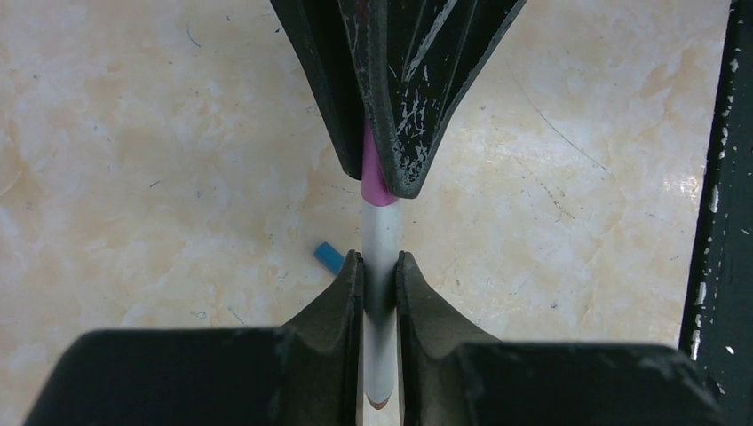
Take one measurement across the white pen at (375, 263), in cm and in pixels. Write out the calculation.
Physical span ≈ 1.1 cm
Endpoints: (363, 263), (396, 264)
Span in pixels = √((396 − 363)² + (264 − 263)²) = 33 px
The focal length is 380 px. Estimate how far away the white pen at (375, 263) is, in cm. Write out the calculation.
Distance from the camera = focal length × physical span / span in pixels = 380 × 1.1 / 33 = 12.7 cm
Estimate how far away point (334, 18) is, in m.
0.098
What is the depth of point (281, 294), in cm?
24.8
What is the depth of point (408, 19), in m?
0.090
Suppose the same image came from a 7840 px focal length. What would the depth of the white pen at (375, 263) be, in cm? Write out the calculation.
Distance from the camera = focal length × physical span / span in pixels = 7840 × 1.1 / 33 = 261.3 cm
